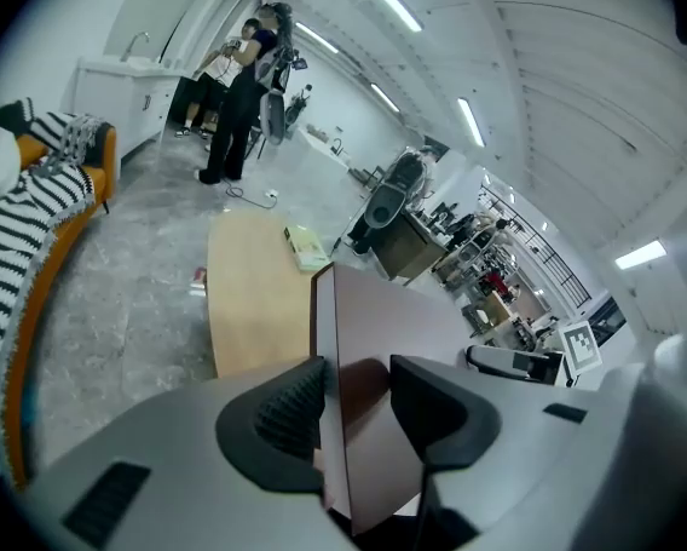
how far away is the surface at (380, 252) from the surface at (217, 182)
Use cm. About 190.8 cm.
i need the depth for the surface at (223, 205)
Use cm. About 139.5 cm.
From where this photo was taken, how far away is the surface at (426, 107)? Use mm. About 3264 mm.
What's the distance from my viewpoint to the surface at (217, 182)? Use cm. About 148.2 cm.
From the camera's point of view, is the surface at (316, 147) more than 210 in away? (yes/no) No.
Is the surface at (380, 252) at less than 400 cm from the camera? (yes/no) Yes.
